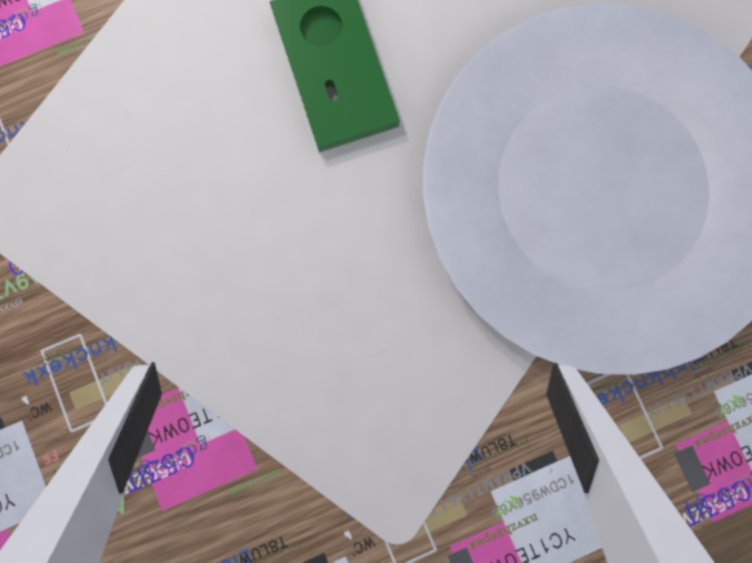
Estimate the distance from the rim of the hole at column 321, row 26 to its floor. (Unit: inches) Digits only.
0.3

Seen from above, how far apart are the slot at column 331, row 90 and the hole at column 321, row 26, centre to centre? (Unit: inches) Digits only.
1.8

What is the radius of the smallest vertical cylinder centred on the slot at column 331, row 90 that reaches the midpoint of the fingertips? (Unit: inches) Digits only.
6.6

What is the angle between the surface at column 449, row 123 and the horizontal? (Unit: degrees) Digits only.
13

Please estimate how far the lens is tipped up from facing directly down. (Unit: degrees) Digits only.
4

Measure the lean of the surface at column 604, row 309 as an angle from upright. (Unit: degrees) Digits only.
72

